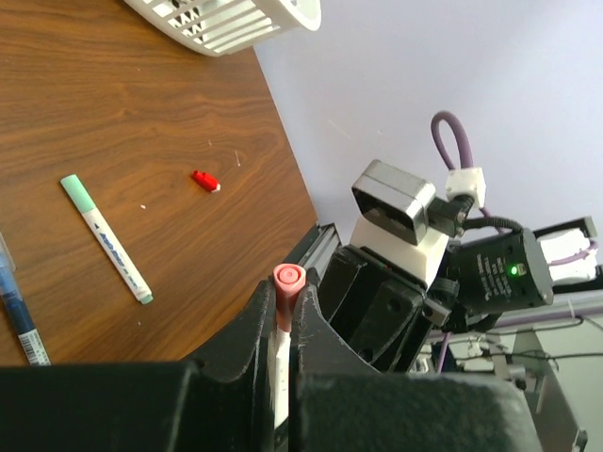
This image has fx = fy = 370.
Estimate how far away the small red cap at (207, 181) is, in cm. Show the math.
True size: about 3.8 cm
Edges: (193, 172), (219, 189)
Apparent size = sqrt((219 - 193)^2 + (189 - 172)^2) = 31 px
Distance from the camera = focal length * true size / apparent size = 370 * 3.8 / 31 = 45.4 cm
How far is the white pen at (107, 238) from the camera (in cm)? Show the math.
True size: about 12.3 cm
Edges: (67, 176), (148, 302)
Apparent size = sqrt((148 - 67)^2 + (302 - 176)^2) = 150 px
Distance from the camera = focal length * true size / apparent size = 370 * 12.3 / 150 = 30.3 cm
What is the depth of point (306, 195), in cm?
76.6
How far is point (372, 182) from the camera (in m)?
0.206
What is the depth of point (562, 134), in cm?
64.2
